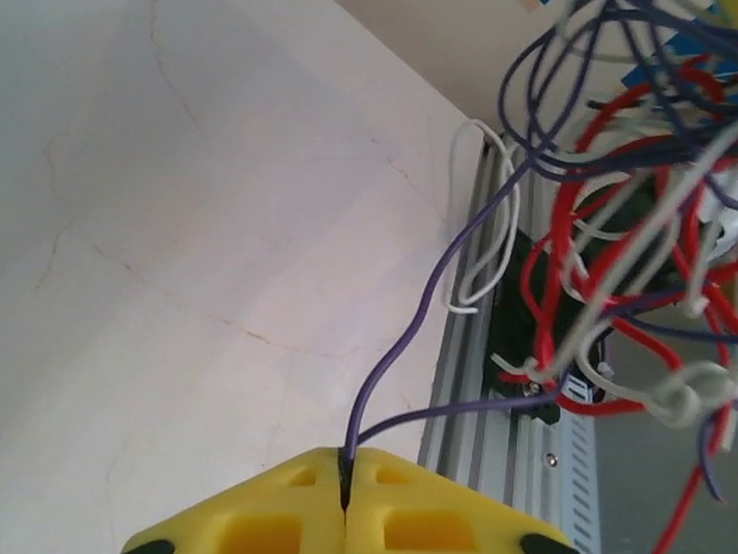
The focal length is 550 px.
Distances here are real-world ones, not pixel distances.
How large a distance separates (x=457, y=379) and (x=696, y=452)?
311 mm

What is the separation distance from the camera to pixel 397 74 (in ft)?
1.911

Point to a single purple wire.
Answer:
[416,323]

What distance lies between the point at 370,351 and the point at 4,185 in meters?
0.217

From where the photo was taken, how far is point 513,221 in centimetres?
55.0

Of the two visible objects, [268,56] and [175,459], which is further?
[268,56]

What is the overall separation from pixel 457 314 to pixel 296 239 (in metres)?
0.142

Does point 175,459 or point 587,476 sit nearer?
point 175,459

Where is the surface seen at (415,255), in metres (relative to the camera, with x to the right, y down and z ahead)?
(0.035, -0.017, 0.429)

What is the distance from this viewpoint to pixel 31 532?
0.190 m

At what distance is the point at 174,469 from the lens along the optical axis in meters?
0.233

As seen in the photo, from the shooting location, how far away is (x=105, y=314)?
24.9 centimetres

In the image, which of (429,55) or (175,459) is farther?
(429,55)

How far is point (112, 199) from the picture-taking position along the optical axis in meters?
0.284

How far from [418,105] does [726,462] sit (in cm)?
47.6

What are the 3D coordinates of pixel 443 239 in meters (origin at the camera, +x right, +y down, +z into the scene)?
(0.061, -0.031, 0.465)

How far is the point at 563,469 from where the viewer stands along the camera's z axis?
403 millimetres

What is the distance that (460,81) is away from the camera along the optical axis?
0.684m
